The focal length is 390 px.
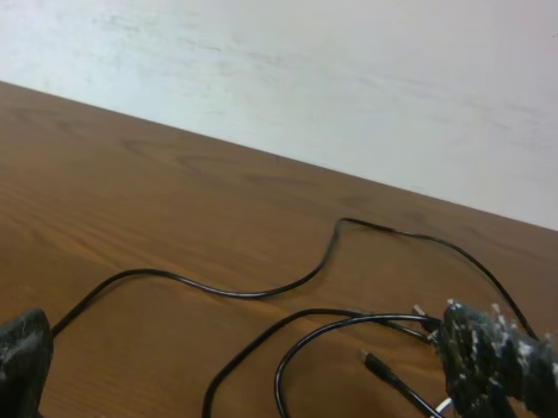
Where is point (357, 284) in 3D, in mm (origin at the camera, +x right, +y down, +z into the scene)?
(75, 74, 391)

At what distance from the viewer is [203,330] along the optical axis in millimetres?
300

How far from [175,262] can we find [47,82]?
492 millimetres

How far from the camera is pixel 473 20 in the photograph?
485 mm

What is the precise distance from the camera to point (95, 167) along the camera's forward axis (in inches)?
18.61

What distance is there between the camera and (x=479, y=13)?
1.577 feet

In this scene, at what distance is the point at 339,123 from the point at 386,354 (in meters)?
0.34

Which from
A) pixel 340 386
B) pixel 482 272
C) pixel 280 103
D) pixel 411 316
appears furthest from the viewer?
pixel 280 103

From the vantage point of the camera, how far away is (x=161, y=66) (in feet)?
1.89

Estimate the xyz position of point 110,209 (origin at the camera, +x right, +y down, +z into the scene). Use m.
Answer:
(-0.185, 0.000, 0.406)

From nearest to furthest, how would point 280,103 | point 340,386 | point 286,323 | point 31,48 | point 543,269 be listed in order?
point 340,386
point 286,323
point 543,269
point 280,103
point 31,48

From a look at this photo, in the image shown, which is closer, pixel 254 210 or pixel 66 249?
pixel 66 249

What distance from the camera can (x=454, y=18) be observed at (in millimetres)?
487

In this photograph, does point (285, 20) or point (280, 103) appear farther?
point (280, 103)

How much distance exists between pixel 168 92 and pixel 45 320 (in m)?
0.56

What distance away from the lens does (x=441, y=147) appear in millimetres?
558

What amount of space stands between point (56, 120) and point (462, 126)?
58.8 centimetres

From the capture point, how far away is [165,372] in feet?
0.86

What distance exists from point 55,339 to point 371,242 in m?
0.34

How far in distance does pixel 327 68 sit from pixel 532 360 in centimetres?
51.0

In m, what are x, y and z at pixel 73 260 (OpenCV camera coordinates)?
(-0.186, 0.046, 0.330)

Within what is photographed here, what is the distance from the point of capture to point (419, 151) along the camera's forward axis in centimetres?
56.7

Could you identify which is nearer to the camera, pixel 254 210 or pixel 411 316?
pixel 411 316
